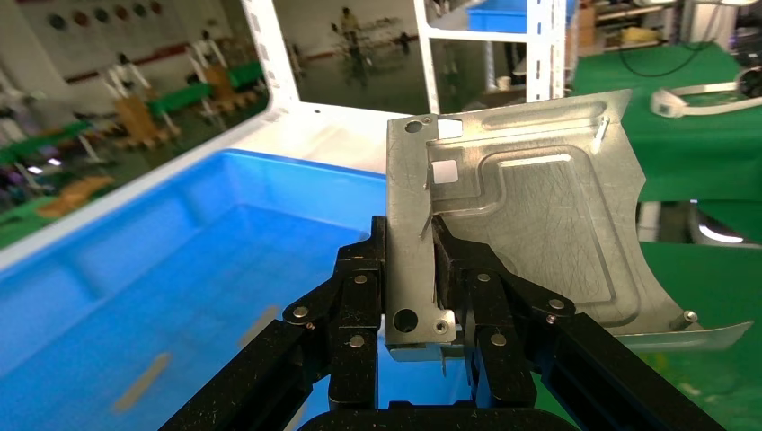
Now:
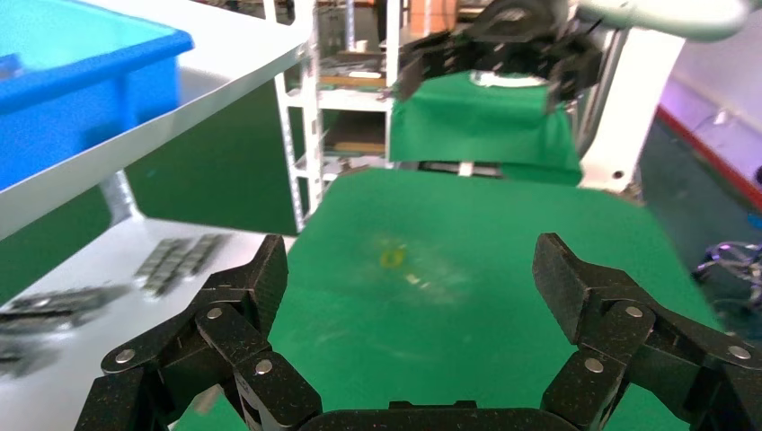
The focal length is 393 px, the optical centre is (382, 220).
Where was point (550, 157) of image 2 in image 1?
out of view
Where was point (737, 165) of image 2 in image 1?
out of view
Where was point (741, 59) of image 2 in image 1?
out of view
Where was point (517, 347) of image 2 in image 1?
out of view
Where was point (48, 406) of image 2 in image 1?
out of view
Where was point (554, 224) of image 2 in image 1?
out of view
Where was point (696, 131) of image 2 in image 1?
out of view
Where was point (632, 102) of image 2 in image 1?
out of view
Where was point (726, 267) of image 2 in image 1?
out of view
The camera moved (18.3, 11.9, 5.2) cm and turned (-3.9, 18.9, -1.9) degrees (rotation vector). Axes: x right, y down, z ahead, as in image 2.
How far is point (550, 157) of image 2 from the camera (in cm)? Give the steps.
Same point in image 1: out of view, so can't triangulate
Depth ≈ 147.7 cm
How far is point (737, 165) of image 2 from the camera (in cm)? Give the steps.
Same point in image 1: out of view, so can't triangulate
Depth ≈ 305.5 cm
